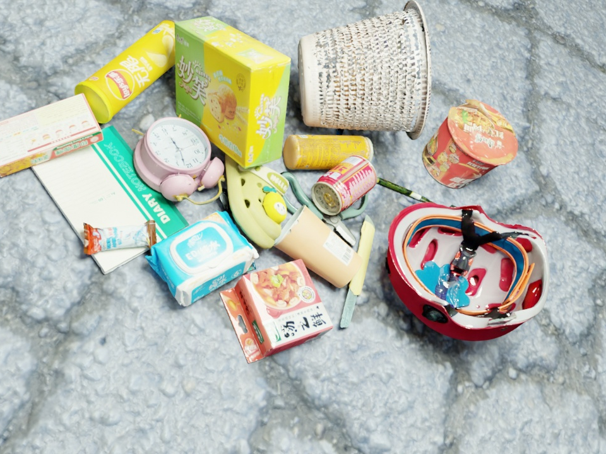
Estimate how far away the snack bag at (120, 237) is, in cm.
80.8
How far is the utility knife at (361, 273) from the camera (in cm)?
91.3
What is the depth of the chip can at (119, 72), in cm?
93.8
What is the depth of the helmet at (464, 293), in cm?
88.8
